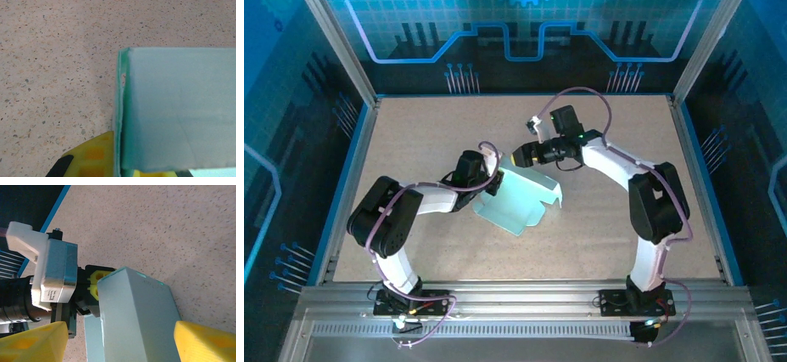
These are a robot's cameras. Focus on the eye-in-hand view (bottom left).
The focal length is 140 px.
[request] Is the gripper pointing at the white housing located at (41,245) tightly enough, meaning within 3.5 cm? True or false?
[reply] false
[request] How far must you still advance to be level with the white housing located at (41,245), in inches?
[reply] 1.6
